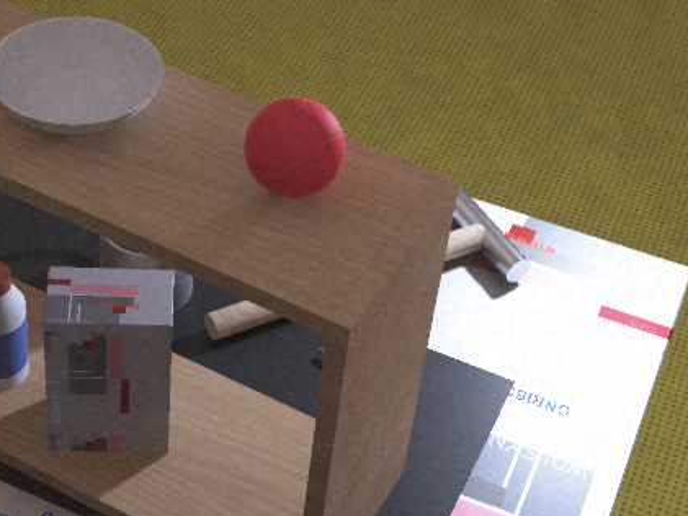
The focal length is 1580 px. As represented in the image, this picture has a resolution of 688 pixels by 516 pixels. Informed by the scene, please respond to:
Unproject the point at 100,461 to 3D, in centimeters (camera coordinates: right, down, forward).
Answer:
(-19.4, 16.3, 125.4)

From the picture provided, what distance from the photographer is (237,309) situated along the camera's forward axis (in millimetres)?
1377

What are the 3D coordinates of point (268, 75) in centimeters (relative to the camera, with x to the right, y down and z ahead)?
(-14.1, -34.3, 295.9)

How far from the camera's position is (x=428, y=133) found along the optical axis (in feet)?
9.450

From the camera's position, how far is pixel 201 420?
51.01 inches

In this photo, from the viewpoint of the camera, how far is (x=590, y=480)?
1315mm

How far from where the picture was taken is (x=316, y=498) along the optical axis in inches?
42.92

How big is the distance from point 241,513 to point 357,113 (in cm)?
173.7

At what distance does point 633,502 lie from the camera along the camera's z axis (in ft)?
7.577

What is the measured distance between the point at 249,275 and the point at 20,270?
48.6cm

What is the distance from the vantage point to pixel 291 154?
1.005m

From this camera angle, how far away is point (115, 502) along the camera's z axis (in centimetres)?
122.7

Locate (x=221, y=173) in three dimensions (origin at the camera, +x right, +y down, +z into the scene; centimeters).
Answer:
(-8.3, -5.7, 106.3)

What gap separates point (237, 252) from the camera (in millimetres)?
1009
